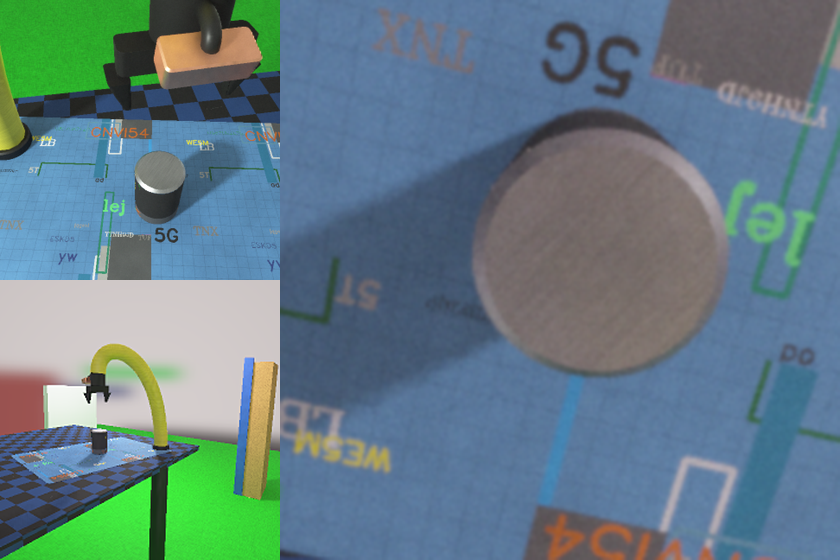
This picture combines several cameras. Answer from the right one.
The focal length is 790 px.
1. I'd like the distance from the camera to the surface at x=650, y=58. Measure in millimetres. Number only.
313
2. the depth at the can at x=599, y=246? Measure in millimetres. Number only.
221
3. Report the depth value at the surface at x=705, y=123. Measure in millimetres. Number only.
319
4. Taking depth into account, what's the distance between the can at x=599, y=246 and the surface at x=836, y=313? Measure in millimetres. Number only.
162
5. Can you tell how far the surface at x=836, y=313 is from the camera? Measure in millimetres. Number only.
338
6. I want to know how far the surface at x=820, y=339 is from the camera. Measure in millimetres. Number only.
342
